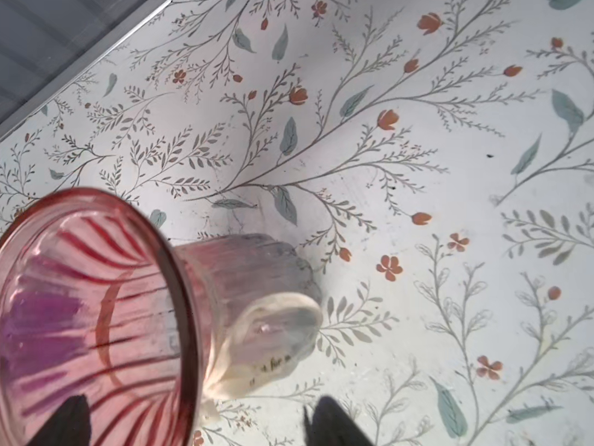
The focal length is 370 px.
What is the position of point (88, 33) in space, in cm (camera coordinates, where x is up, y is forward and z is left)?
(21.8, 39.5, 25.2)

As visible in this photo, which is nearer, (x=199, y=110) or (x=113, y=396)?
(x=113, y=396)

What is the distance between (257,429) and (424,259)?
177 mm

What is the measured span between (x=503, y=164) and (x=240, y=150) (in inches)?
7.52

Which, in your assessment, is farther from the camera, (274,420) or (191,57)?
(191,57)

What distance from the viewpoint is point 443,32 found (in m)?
0.31

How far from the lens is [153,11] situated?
1.238 feet

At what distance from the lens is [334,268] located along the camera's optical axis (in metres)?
0.30

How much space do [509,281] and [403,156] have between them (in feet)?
0.33

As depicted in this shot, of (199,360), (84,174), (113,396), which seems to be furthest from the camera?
(84,174)

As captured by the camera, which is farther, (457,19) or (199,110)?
(199,110)

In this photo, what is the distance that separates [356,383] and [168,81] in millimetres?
309

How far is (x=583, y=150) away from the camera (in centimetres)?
28.4

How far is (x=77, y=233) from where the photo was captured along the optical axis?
0.13m

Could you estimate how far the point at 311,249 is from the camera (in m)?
0.31

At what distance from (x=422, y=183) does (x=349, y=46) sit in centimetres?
12.1

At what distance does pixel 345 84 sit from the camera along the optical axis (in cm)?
31.9

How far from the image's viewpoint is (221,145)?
0.34m

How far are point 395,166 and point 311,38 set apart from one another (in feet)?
0.42

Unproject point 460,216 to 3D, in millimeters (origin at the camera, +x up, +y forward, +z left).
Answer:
(5, 292, -107)

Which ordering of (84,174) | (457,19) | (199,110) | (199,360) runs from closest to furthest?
(199,360) < (457,19) < (199,110) < (84,174)

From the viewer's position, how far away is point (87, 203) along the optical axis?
0.11 metres

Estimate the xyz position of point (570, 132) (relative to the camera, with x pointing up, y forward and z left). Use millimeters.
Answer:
(55, 286, -166)
